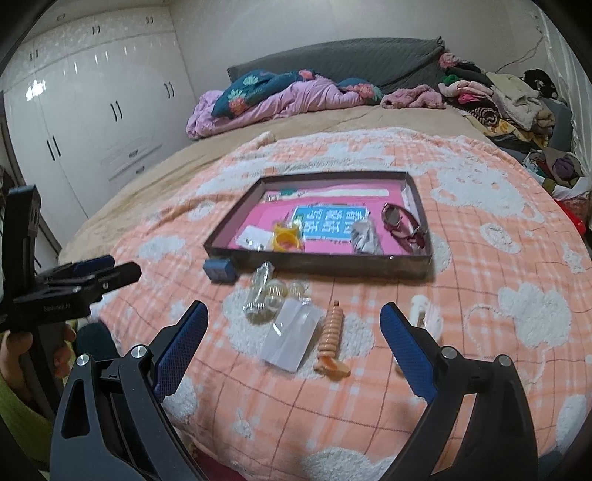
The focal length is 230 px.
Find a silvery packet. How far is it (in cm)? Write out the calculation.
Position in the image: (365, 233)
Edge pixels: (350, 242), (377, 233)
Size in pixels = √((377 − 350)² + (242 − 233)²) = 28 px
Real size ≈ 3.5 cm
Distance from the camera = focal length × real size / size in pixels = 230 × 3.5 / 28 = 28.8 cm
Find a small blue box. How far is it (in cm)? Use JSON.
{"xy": [219, 270], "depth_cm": 29.1}
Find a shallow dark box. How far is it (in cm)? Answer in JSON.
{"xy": [318, 265], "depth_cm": 26.7}
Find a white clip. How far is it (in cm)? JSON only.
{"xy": [426, 318], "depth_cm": 18.0}
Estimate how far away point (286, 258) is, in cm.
27.4
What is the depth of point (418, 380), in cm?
6.7
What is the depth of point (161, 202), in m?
0.65
